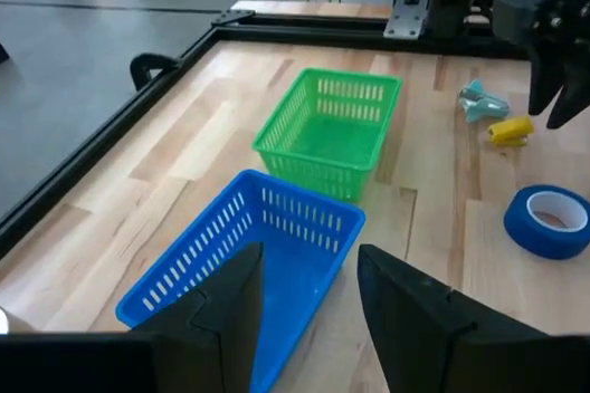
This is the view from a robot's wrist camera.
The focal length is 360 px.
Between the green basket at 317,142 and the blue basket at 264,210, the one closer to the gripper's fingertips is the blue basket.
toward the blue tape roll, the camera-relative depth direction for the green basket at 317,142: closer
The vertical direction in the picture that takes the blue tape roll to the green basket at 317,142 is up.
